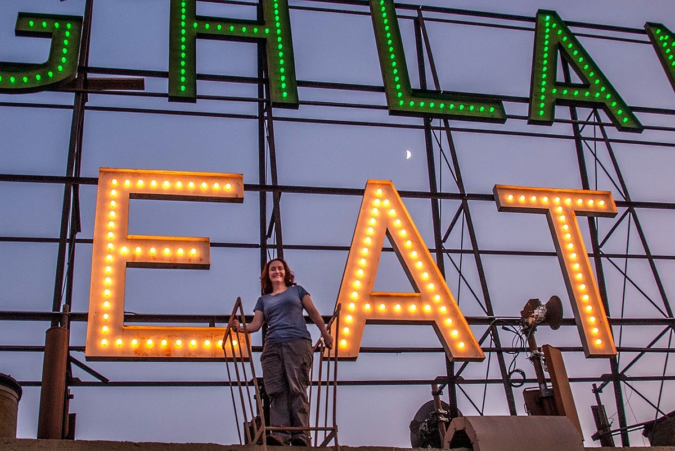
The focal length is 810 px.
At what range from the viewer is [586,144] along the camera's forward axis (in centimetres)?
1422

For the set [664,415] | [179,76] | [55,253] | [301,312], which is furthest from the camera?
[55,253]

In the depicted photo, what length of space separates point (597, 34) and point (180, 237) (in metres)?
14.3

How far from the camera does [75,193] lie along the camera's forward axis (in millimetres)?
10781

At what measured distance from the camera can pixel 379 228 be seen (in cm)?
849

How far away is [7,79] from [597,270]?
993cm

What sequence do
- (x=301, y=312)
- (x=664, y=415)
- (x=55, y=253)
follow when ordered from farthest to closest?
(x=55, y=253) > (x=664, y=415) > (x=301, y=312)

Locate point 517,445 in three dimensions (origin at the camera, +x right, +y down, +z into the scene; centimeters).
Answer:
(133, 162, 596)

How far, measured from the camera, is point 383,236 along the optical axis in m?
8.47

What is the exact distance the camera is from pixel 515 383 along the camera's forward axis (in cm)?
1044

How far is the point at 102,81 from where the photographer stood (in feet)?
33.6

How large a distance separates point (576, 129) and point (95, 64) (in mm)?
11243

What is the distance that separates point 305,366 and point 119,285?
2203 mm

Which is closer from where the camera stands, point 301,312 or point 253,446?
point 253,446

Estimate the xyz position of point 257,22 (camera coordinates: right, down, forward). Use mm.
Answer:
(-1054, -2697, 10703)

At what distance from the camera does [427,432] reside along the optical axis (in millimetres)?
11484

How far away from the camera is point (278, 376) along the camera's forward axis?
6.32 m

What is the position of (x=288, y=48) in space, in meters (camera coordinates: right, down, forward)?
(-0.64, -2.32, 10.59)

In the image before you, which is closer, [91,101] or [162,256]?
[162,256]

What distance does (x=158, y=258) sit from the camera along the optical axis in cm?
777

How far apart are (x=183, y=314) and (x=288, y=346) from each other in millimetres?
2949

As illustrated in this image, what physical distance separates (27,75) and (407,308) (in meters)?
5.17

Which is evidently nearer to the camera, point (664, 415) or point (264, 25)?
point (264, 25)
